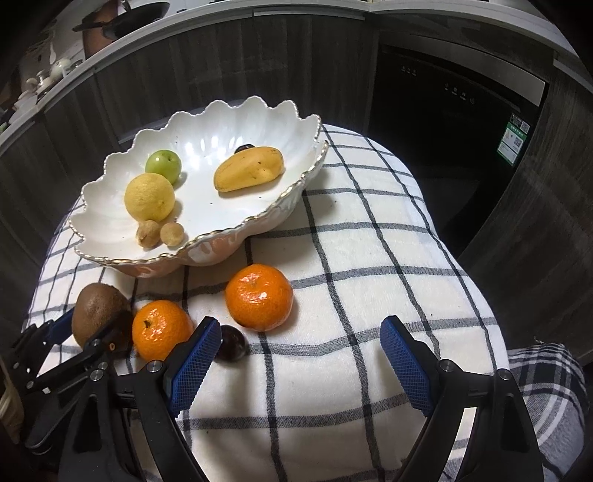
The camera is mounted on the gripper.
How far is the surface at (319, 349) from me, looking through this camera? (Unit: centimeters) Roughly is fine.
Answer:
15
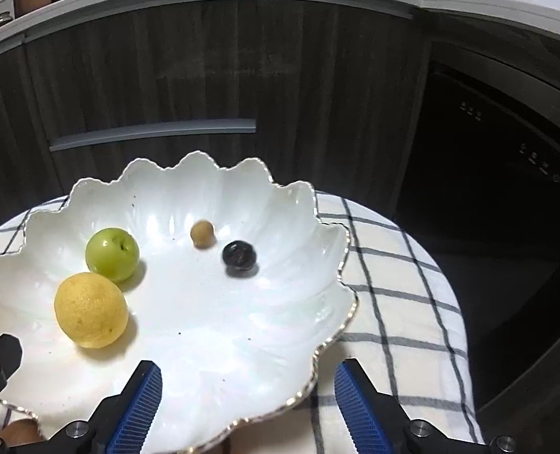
How far is the surface at (84, 409) from me, looking through this camera? (Unit: centimeters) Roughly is fine.
Answer:
16
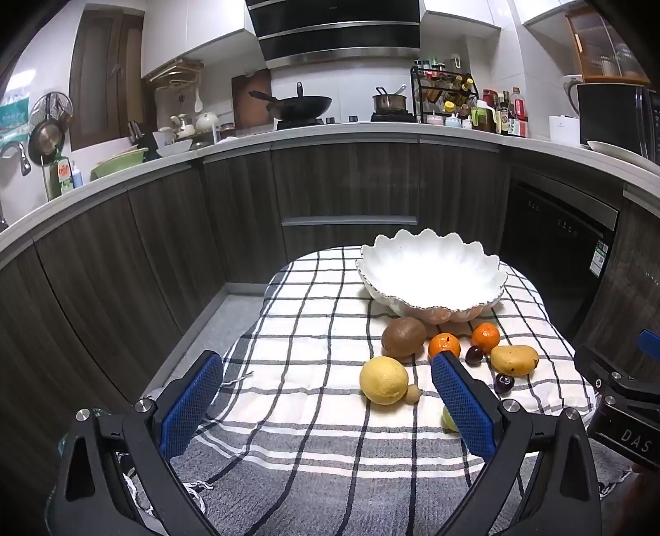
How far is the surface at (499, 275) from me, looking through this camera? (Unit: centimeters) Roughly is fine.
Answer:
39
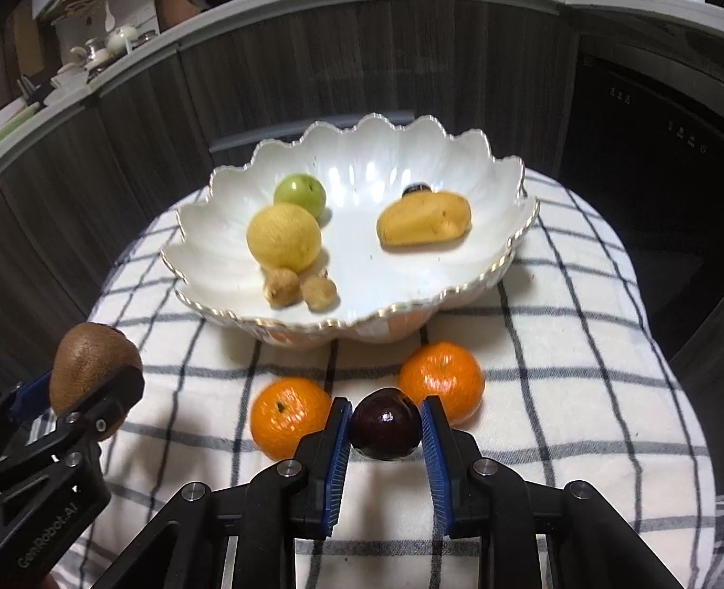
How far is the surface at (130, 387) from me, looking through this camera? (Unit: centimeters) Roughly is fine.
Answer:
12
